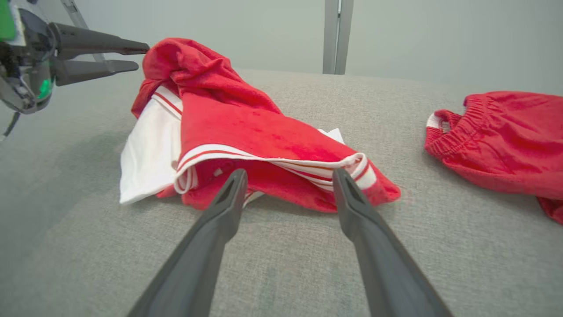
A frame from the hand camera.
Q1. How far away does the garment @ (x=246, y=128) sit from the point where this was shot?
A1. Roughly 176 mm

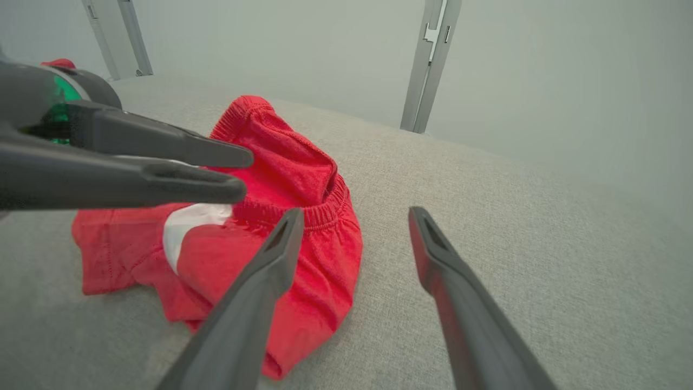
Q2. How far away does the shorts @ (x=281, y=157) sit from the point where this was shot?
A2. Roughly 197 mm

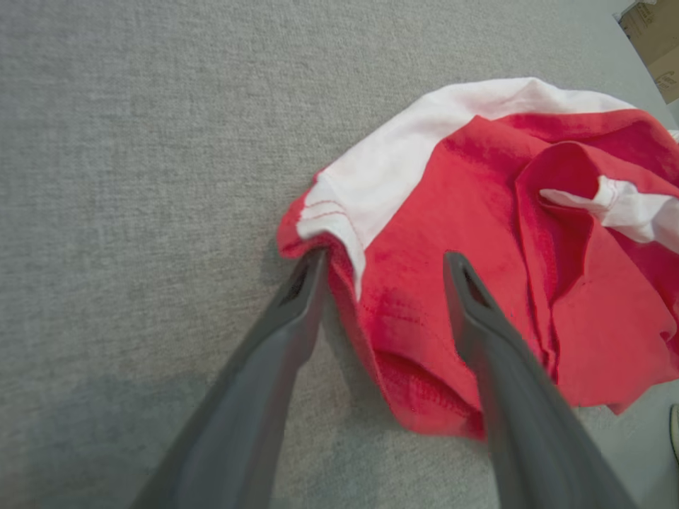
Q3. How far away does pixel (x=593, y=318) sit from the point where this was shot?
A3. Roughly 152 mm

